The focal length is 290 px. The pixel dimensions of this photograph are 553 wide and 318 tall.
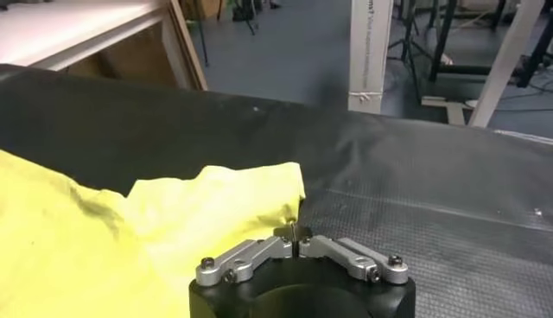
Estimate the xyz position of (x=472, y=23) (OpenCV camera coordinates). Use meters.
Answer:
(1.712, -1.235, 2.481)

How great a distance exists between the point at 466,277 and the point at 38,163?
0.438m

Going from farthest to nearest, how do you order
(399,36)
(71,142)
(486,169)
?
(399,36) > (71,142) > (486,169)

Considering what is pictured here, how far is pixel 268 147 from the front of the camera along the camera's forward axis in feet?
1.002

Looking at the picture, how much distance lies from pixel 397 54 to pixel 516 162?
2201 millimetres

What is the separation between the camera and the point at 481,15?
2490 mm

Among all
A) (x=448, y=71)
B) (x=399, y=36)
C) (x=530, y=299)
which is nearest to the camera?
(x=530, y=299)

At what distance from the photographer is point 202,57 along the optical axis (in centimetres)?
268.4

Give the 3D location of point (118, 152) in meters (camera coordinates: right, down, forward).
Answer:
(-0.185, -0.013, 0.329)

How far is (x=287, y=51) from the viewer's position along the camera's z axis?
8.418 ft

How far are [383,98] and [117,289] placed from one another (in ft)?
5.849

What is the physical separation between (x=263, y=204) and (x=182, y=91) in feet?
0.849

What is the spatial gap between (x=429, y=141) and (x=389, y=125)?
44mm

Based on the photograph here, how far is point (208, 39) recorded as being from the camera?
3008 millimetres

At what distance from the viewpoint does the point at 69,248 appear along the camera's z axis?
0.236m

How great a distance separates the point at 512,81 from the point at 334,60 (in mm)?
1196

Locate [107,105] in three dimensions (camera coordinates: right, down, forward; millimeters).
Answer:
(-250, -85, 415)

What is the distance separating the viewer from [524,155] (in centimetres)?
25.6

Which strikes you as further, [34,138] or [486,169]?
[34,138]

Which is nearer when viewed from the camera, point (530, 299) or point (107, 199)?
point (530, 299)

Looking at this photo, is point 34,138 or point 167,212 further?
point 34,138

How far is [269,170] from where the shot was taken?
0.267 m

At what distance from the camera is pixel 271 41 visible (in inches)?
109.73
